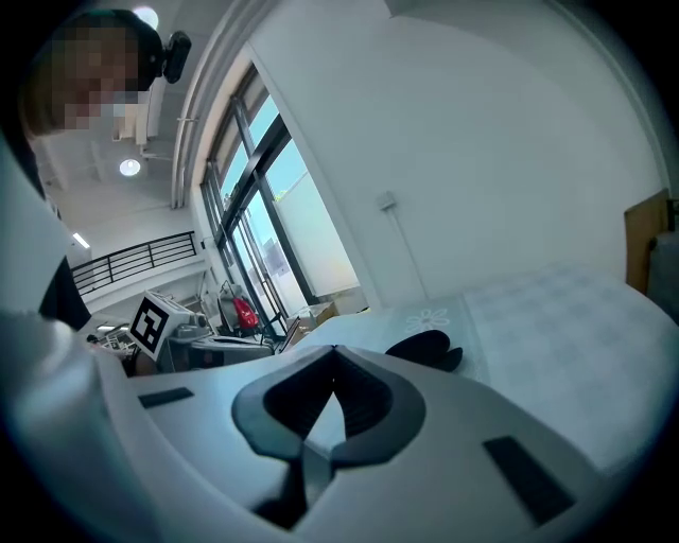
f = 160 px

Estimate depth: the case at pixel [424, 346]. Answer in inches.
13.0 inches
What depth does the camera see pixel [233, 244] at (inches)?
105.6 inches
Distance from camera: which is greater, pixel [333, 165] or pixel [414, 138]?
pixel [333, 165]
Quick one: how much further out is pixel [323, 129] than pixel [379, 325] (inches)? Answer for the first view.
10.5 inches
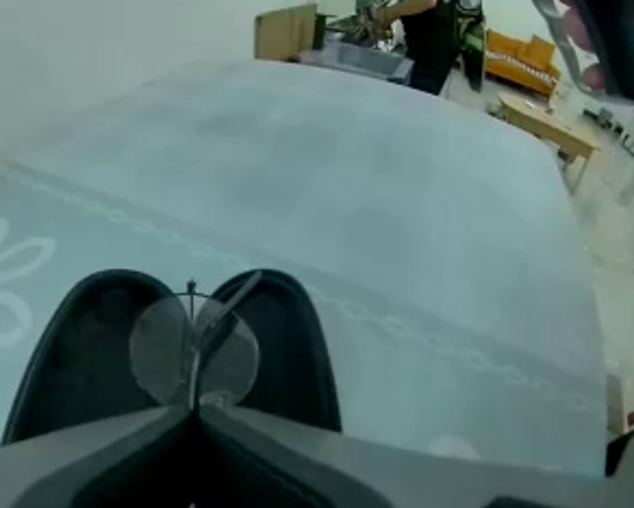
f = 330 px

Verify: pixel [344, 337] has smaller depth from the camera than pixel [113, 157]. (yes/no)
yes
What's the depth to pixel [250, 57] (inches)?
43.4 inches
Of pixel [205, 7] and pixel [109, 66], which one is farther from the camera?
pixel [205, 7]
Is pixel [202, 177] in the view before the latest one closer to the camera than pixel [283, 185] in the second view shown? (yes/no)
no
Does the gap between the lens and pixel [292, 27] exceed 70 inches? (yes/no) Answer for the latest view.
no
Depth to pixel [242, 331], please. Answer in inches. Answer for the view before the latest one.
93.9 inches
